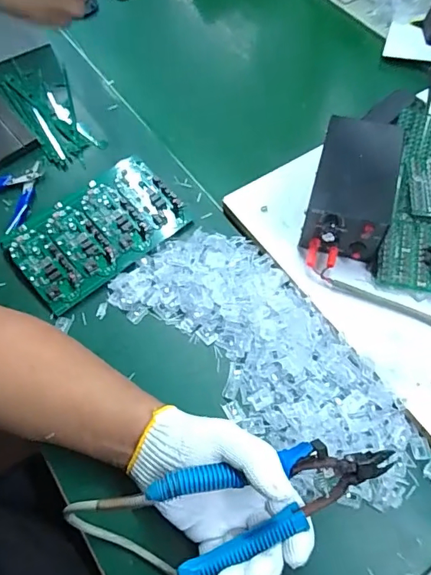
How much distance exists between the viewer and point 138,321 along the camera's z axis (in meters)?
0.495

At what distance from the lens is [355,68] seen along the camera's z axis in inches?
30.94

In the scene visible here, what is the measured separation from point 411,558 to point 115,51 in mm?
853

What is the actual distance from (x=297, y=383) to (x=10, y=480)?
1.063 ft

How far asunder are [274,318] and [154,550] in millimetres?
236

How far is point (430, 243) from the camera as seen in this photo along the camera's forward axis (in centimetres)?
51.1

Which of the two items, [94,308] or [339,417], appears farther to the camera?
[94,308]

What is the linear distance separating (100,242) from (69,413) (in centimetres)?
20.3

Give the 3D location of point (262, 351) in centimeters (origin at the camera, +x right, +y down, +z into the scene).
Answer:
(4.6, 6.4, 46.4)

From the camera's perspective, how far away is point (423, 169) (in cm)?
54.9

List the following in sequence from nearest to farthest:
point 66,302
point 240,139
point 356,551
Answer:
point 356,551
point 66,302
point 240,139

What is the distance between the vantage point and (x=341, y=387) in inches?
17.81

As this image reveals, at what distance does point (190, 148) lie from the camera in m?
0.940

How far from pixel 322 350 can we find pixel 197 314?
131 millimetres

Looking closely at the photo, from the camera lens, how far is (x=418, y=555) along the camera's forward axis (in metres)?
0.386

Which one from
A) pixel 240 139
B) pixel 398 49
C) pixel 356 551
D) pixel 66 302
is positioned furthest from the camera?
pixel 240 139

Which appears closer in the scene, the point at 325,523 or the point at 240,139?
the point at 325,523

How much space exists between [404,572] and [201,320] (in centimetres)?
28.1

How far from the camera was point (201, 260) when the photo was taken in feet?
1.708

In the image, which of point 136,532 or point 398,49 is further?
point 398,49

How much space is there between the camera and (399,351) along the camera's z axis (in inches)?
18.48

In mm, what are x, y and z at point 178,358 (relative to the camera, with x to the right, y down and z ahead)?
(-38, 72, 476)

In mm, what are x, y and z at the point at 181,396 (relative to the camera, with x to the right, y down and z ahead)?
(-33, 106, 456)
